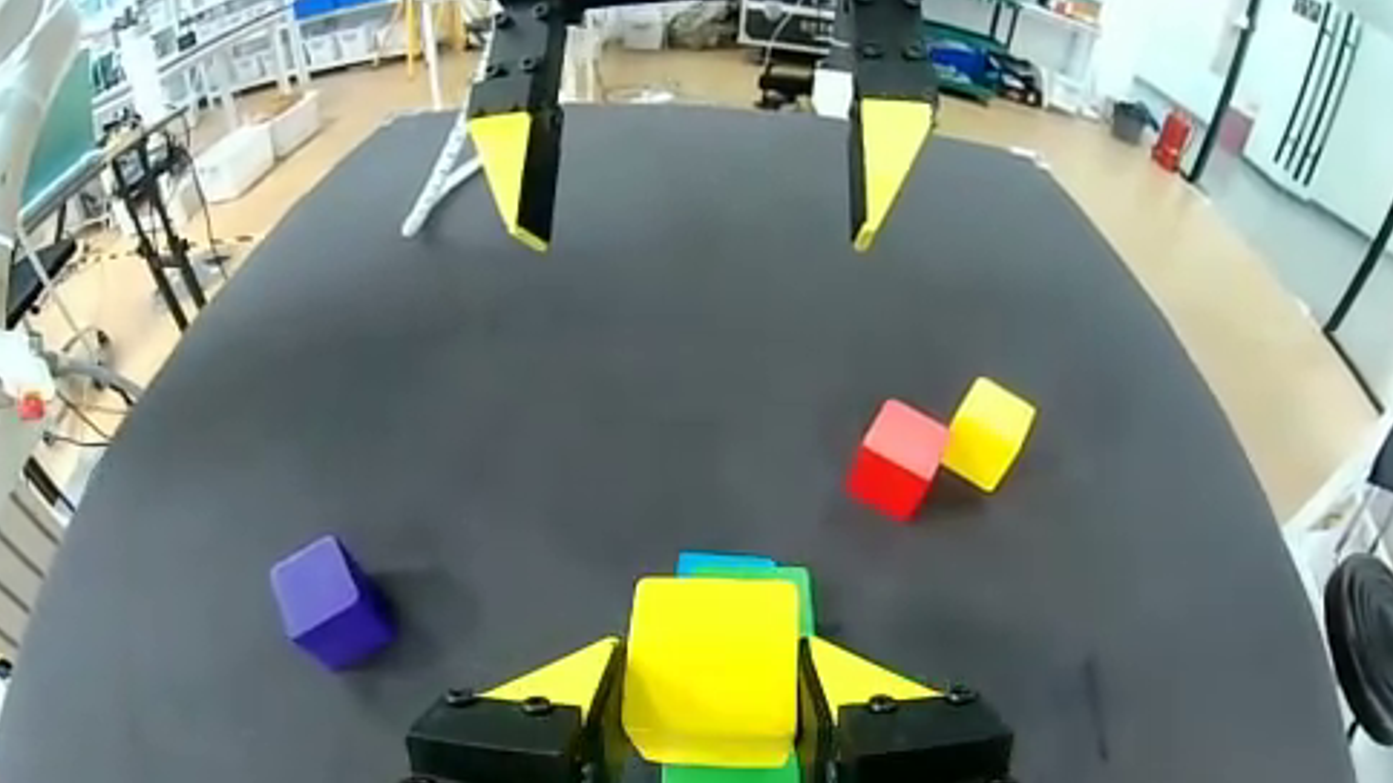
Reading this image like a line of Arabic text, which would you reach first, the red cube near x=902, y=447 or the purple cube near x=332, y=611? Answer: the red cube
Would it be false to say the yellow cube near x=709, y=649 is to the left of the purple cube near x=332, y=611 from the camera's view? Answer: yes
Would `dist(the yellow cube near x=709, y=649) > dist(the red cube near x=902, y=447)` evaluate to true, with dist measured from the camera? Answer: no
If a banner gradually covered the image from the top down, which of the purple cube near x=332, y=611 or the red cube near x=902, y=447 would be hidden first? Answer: the red cube
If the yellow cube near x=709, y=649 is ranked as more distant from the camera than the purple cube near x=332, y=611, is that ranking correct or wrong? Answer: wrong
